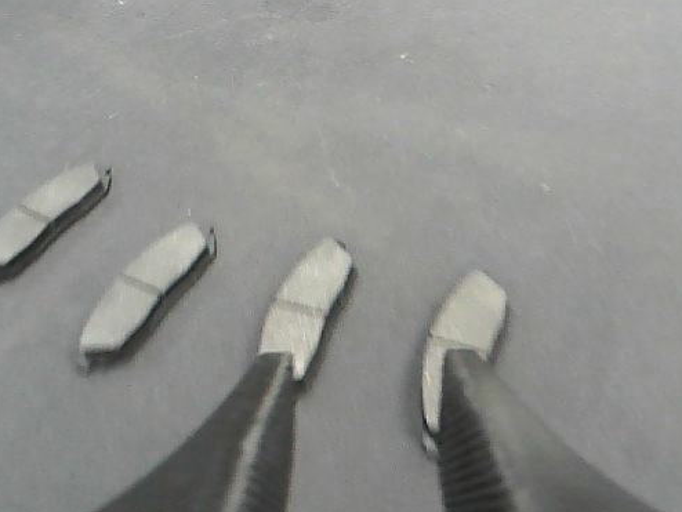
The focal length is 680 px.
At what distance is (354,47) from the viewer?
57.3cm

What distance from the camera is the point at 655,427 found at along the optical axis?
1.127ft

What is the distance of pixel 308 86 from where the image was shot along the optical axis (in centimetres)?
54.3

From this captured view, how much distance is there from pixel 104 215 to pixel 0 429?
0.500 feet

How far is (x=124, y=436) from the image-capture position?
1.198ft

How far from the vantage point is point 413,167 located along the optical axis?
1.558 ft

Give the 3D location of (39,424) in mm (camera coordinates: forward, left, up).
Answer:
(374, 159, -89)

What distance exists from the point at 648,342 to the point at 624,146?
162mm

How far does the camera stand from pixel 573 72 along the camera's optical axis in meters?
0.531

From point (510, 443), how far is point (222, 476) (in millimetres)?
37

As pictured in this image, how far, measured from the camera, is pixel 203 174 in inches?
19.11

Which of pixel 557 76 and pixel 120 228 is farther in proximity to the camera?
pixel 557 76

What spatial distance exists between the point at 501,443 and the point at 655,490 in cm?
28.0

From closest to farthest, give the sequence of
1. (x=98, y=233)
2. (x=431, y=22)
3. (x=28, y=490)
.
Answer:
(x=28, y=490) < (x=98, y=233) < (x=431, y=22)

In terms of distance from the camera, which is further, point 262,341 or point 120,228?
point 120,228

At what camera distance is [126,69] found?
0.573m

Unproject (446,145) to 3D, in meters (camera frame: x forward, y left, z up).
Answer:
(0.487, -0.076, 0.080)

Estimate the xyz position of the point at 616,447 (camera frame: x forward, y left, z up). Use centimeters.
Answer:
(33.9, -13.6, -9.5)

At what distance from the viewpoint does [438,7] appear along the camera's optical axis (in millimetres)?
604

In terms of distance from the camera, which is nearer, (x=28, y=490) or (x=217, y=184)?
(x=28, y=490)

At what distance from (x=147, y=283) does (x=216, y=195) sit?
89 mm

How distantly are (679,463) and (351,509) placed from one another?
161 millimetres

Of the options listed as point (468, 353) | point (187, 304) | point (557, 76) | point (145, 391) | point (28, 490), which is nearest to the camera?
point (468, 353)
